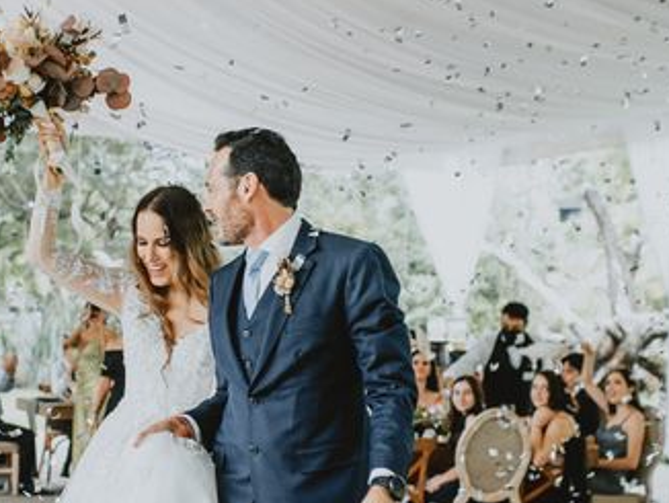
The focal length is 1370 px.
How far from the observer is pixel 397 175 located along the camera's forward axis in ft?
65.3

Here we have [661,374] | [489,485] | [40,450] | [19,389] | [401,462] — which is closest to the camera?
[401,462]

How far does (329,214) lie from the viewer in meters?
20.4

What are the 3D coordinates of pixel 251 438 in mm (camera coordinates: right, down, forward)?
(-171, 386, 2808)

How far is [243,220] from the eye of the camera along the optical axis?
288cm

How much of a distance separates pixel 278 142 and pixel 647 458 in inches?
197

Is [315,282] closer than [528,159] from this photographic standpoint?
Yes

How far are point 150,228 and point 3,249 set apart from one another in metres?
17.9

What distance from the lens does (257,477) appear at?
279 cm

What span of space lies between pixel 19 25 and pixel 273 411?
1.30m

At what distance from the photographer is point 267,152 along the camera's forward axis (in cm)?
288

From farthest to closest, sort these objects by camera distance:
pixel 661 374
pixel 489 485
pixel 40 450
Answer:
pixel 661 374 → pixel 40 450 → pixel 489 485

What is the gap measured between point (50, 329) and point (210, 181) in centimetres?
1625

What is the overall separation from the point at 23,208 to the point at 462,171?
30.6 ft

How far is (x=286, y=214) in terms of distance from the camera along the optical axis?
9.53 feet

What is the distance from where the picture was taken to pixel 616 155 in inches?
767

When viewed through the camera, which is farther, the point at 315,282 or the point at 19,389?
the point at 19,389

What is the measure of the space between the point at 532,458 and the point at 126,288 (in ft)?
12.7

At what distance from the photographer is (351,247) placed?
2768mm

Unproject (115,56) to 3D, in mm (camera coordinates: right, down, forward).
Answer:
(-1444, -1287, 9036)

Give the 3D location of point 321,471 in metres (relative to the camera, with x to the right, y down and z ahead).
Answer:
(-0.03, 0.44, 2.74)

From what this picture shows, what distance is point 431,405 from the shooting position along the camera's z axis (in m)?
8.78

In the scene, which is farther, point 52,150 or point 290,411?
point 52,150
